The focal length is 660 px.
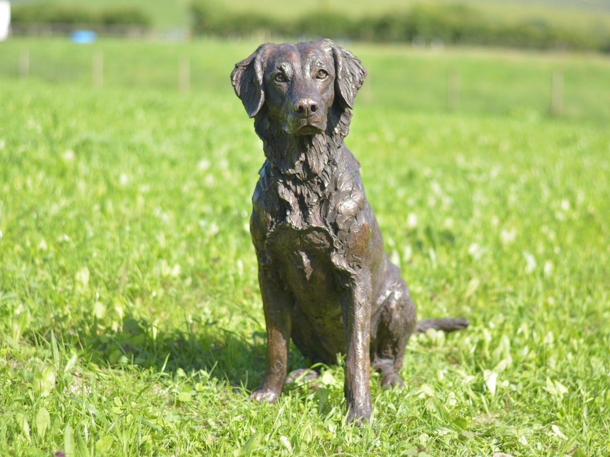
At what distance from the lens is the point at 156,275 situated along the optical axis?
16.3 feet

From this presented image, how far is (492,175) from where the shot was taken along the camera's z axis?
31.1 ft

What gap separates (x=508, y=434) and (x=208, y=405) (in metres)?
1.60

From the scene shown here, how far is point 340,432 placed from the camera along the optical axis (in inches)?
128

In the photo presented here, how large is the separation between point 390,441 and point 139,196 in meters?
4.09

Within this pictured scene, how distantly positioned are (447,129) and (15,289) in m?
11.5

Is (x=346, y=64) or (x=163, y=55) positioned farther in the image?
(x=163, y=55)

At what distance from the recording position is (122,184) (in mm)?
6925

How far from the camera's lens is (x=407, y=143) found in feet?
39.8

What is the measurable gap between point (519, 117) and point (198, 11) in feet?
191

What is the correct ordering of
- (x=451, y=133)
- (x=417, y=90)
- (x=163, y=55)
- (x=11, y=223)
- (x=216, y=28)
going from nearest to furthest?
(x=11, y=223), (x=451, y=133), (x=417, y=90), (x=163, y=55), (x=216, y=28)

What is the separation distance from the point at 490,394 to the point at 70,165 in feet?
17.6

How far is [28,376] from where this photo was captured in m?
3.40

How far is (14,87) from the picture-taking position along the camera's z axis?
1582 cm

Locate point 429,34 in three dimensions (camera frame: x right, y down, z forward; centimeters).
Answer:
(1205, -1876, 6356)

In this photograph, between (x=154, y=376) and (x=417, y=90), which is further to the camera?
(x=417, y=90)

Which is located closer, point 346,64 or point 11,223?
point 346,64

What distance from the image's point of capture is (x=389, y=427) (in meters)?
3.40

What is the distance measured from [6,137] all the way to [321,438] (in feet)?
22.4

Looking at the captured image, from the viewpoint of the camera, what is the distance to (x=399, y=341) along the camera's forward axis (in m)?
4.00

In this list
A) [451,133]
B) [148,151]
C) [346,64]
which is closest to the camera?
[346,64]

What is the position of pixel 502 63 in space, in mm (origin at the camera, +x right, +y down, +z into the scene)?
(10801, -9063, 35951)

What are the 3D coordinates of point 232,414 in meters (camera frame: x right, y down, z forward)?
(-0.37, 0.96, 3.40)
